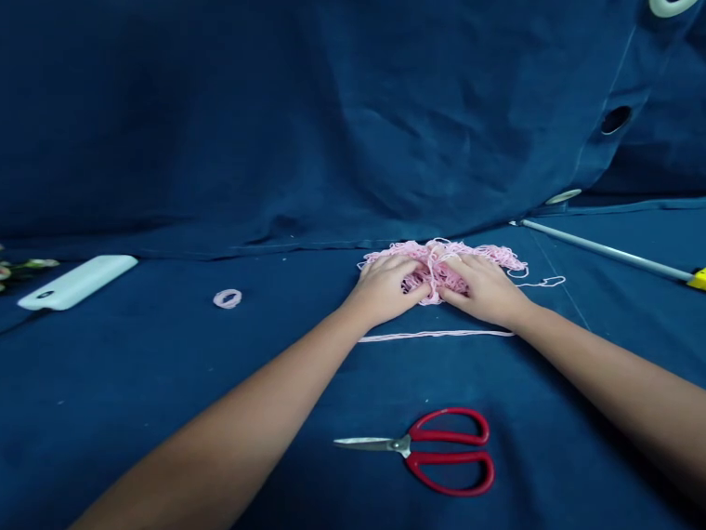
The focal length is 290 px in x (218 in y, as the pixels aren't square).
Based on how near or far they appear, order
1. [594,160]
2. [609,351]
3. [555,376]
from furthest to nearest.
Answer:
[594,160] > [555,376] > [609,351]

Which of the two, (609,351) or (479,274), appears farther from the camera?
(479,274)

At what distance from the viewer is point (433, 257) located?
396 mm

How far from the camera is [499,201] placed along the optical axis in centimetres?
45.3

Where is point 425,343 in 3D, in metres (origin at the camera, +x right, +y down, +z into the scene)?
(0.093, 0.133, 0.361)

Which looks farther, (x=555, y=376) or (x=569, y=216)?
(x=569, y=216)

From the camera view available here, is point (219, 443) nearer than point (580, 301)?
Yes

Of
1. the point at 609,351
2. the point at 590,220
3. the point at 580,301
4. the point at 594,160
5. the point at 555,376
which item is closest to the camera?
the point at 609,351

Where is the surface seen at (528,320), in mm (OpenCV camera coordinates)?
(202, 86, 301)

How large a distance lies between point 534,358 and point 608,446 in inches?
4.45

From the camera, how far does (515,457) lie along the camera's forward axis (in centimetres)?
23.5

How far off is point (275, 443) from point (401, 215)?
17.28 inches

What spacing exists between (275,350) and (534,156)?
1.765 ft

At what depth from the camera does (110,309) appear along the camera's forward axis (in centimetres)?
51.9

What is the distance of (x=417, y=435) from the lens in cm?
27.2

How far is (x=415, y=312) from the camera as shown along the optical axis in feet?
1.317

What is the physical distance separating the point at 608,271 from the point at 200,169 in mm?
711

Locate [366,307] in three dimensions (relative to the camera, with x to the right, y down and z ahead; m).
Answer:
(0.020, 0.070, 0.373)

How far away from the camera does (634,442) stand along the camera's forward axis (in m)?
0.203

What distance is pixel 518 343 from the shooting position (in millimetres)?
324

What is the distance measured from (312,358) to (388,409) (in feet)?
0.350

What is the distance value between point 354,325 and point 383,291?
0.069 m

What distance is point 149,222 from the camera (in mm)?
657
